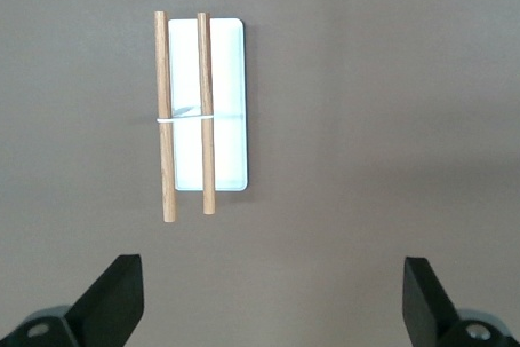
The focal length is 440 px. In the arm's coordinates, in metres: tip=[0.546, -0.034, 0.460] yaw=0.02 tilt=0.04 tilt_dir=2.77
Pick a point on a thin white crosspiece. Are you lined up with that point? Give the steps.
Thin white crosspiece: pixel (189, 116)
Going straight down, the gripper lands at: (306, 136)
Offset right in the picture: about -0.135 m
Offset up in the picture: about 0.038 m
Picture right, in the arm's axes = (cos(yaw), sin(yaw)) = (cos(0.02), sin(0.02)) = (1.000, 0.020)
Picture up, in the arm's axes = (-sin(yaw), cos(yaw)) = (-0.020, 1.000)
Move = offset right * picture right + offset up * picture up = -0.135 * (1.000, 0.020) + 0.038 * (-0.020, 1.000) = (-0.136, 0.035) m
Goal = tip + move = (0.546, -0.034) + (-0.136, 0.035) = (0.410, 0.001) m
Distance to move = sqrt((-0.136)^2 + 0.035^2) = 0.140 m
Lined up (within 0.02 m)? 0.140 >= 0.02, so no
